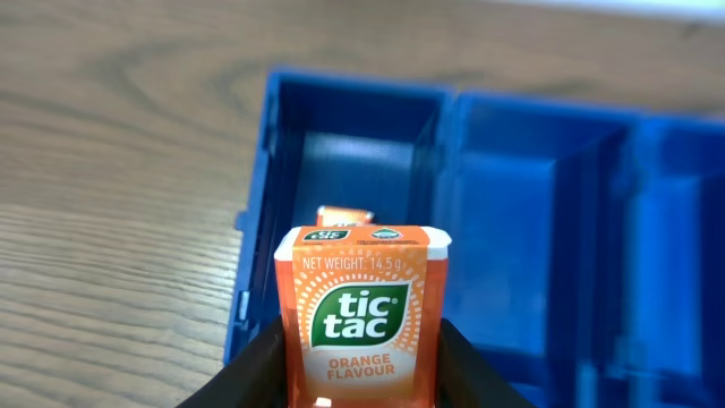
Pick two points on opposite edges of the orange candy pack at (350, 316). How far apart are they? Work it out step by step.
Physical size ≈ 3.3 cm
Opposite edges: (282, 316), (440, 316)
Size in the image = 440 − 282 = 158 px
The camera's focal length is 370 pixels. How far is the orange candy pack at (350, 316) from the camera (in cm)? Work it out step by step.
Depth = focal length × physical size / size in the image = 370 × 3.3 / 158 = 7.7 cm
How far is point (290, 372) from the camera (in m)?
0.084
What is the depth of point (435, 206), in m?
0.194
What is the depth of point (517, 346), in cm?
25.7
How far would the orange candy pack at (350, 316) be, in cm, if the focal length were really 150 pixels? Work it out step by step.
Depth = focal length × physical size / size in the image = 150 × 3.3 / 158 = 3.1 cm
